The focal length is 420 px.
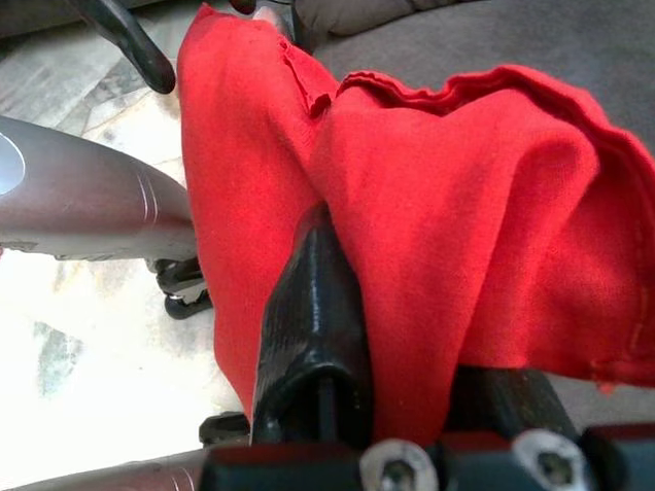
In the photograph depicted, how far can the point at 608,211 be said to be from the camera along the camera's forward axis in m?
0.060

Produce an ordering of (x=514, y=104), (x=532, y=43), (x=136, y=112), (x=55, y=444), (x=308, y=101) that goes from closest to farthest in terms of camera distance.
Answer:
(x=514, y=104) → (x=308, y=101) → (x=532, y=43) → (x=55, y=444) → (x=136, y=112)

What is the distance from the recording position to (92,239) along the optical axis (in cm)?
30.3

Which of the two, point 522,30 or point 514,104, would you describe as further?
point 522,30

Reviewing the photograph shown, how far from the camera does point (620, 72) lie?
0.483 meters

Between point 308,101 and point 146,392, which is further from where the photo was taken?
point 146,392

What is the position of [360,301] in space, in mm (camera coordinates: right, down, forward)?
(5, 8, 60)

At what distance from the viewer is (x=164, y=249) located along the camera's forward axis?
39.1 centimetres

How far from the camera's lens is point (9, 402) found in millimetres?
772

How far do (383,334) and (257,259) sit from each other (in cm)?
6.3

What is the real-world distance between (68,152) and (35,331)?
2.339 ft

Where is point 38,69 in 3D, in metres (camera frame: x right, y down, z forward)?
(-0.749, -0.457, 1.057)

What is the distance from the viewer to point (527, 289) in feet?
0.186

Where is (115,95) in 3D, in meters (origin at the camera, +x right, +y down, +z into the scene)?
(-0.524, -0.372, 1.011)

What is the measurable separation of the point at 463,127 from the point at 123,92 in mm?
1148

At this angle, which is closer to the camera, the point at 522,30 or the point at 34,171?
the point at 34,171

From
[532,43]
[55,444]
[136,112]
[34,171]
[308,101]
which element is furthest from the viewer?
[136,112]

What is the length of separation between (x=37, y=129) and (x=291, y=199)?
257 millimetres

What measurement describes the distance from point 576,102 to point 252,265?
83 millimetres

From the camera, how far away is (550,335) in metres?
0.061

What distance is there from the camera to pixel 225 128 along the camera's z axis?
13.0 centimetres

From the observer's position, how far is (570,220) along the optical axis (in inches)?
2.39
